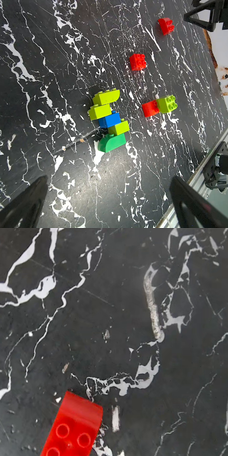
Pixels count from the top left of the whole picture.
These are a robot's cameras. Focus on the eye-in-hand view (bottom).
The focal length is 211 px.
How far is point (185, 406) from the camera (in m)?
0.18
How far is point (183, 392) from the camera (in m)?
0.18
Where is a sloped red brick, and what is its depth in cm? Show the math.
Location: (71, 438)
Opposite edges: (52, 425), (94, 442)
Apparent span = √((94 - 52)² + (442 - 425)²) = 45 px
True span ≈ 3.1 cm
Distance = focal length × true span / apparent span = 211 × 3.1 / 45 = 14.5 cm
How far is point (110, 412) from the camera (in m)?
0.17
